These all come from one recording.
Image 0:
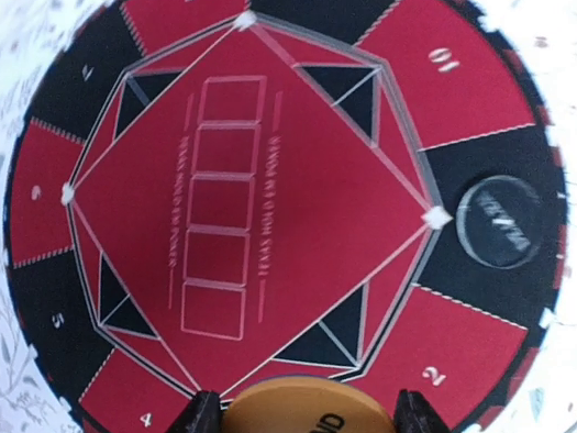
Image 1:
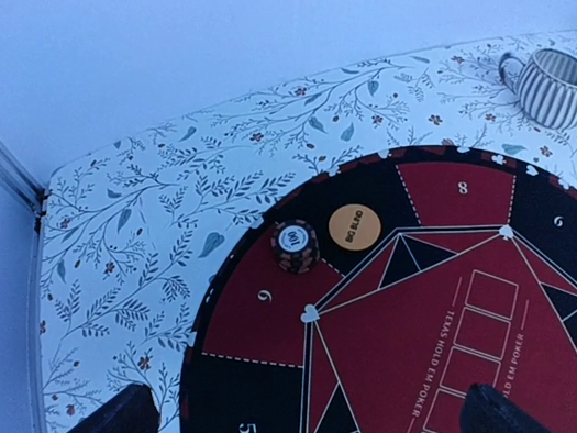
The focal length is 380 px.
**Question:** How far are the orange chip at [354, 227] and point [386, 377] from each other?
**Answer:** 13.9 centimetres

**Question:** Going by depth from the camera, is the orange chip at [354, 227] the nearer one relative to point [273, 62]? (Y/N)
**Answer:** Y

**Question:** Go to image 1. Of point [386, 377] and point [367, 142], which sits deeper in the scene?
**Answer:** point [367, 142]

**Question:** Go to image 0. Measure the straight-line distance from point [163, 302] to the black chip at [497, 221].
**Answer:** 23.8 centimetres

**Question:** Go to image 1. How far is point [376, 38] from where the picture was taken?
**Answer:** 45.9 centimetres

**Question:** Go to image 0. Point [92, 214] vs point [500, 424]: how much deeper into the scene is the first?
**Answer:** 6.8 centimetres

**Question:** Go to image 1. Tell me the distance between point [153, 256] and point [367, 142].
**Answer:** 25.9 centimetres

